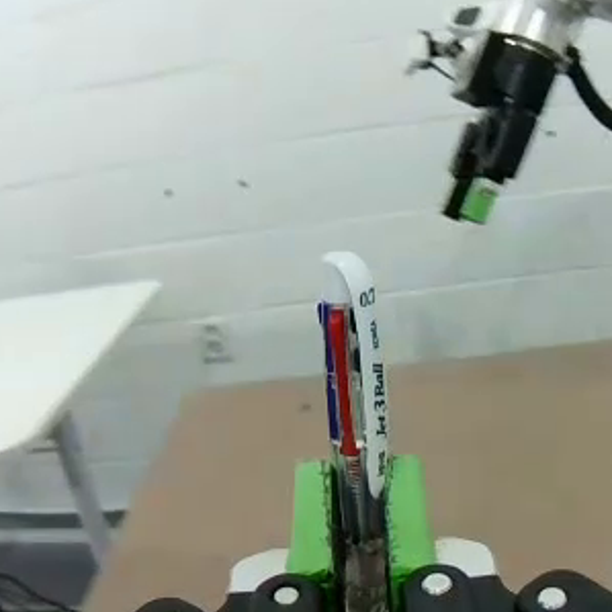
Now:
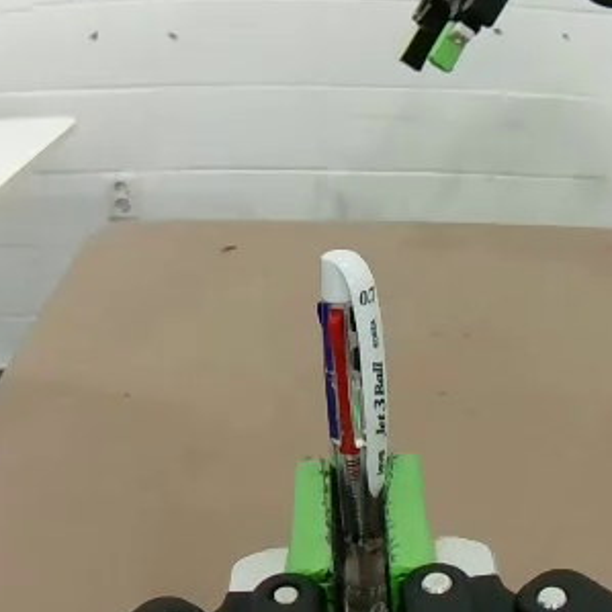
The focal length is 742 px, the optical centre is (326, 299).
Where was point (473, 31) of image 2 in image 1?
[499, 184]
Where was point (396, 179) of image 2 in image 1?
[473, 293]
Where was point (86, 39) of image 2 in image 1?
[162, 196]
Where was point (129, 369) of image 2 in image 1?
[226, 532]
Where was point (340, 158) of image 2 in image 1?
[417, 280]
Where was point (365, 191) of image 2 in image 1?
[445, 308]
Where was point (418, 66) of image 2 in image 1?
[456, 219]
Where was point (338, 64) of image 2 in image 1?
[403, 191]
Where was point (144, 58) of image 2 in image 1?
[218, 208]
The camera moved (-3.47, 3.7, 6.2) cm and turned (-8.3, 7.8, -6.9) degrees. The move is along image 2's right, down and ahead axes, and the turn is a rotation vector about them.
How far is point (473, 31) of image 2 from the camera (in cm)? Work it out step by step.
Match in image 1: (499, 184)
Lens distortion: too large to triangulate
Depth: about 57.6 cm
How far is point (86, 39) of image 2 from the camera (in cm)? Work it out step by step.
Match in image 1: (162, 196)
Lens distortion: too large to triangulate
Depth: about 153.9 cm
